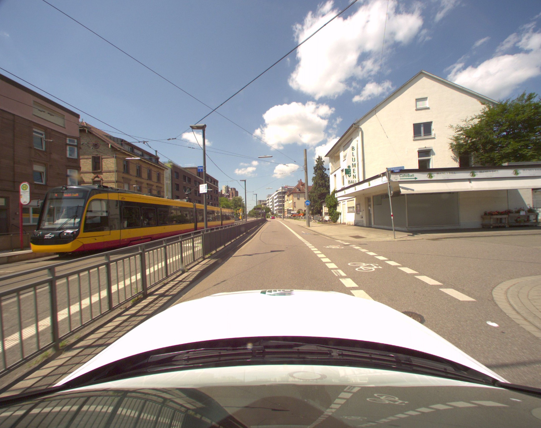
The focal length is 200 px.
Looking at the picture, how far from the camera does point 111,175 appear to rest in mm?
30188

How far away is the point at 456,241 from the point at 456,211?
19.1 feet

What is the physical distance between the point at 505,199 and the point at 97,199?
79.2 ft

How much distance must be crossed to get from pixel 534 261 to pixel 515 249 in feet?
6.05

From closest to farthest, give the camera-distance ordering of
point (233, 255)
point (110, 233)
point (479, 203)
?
point (233, 255) → point (110, 233) → point (479, 203)

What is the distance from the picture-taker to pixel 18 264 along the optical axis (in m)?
8.39

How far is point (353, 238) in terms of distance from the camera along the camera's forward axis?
12.0 m

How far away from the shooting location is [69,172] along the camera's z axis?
75.9ft

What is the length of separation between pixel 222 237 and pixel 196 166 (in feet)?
10.7

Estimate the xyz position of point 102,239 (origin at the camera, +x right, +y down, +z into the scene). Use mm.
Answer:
(-8509, 1312, 10026)

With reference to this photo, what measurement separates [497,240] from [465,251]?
4.14 m

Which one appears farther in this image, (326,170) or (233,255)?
(326,170)

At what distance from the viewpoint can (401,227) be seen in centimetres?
1382

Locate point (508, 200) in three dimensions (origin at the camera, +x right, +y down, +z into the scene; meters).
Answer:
(15.33, -0.81, 13.26)

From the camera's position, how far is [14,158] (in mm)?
18300

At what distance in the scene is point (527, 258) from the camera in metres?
5.72

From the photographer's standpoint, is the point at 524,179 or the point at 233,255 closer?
the point at 233,255

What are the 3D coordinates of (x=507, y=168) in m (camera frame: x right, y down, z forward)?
(12.77, -2.38, 11.09)

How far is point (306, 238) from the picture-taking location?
1314 centimetres

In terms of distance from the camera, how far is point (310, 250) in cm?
818

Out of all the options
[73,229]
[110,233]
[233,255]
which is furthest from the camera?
[110,233]

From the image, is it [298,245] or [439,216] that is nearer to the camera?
[298,245]

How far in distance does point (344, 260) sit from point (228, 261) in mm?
3690
